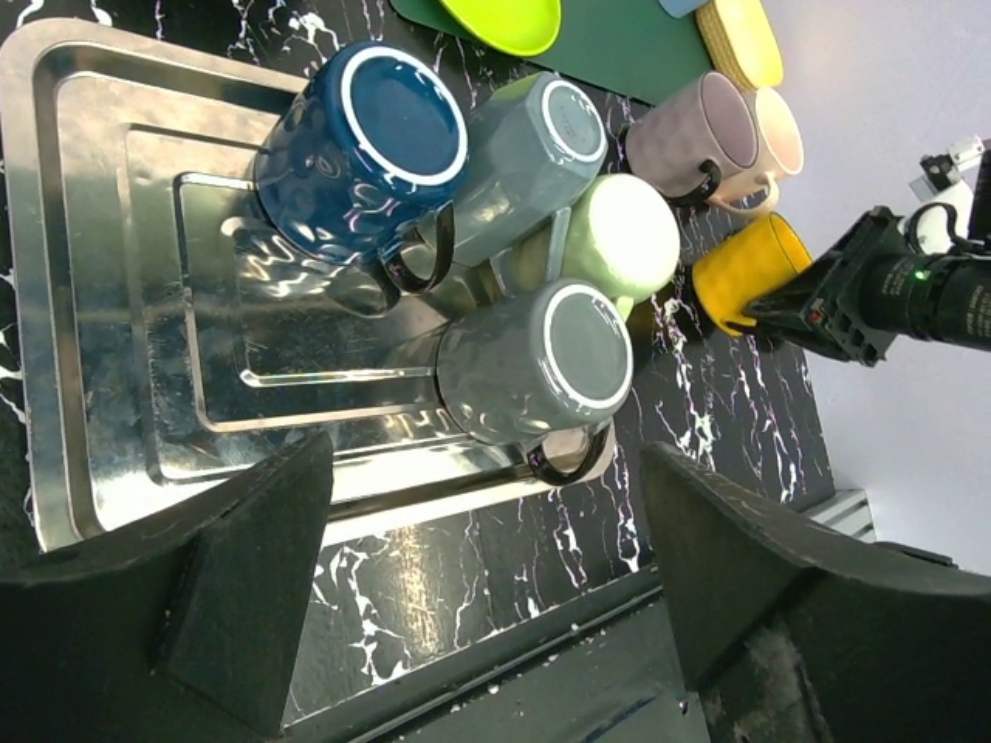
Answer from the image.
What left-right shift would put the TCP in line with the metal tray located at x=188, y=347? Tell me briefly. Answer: Something like 5.8 inches left.
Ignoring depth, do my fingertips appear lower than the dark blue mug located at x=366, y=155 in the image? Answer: Yep.
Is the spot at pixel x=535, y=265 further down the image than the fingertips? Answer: Nope.
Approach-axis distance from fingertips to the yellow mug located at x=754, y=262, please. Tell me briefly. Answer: 12.9 inches ahead.
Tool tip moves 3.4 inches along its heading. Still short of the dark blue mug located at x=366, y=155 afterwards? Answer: Yep.
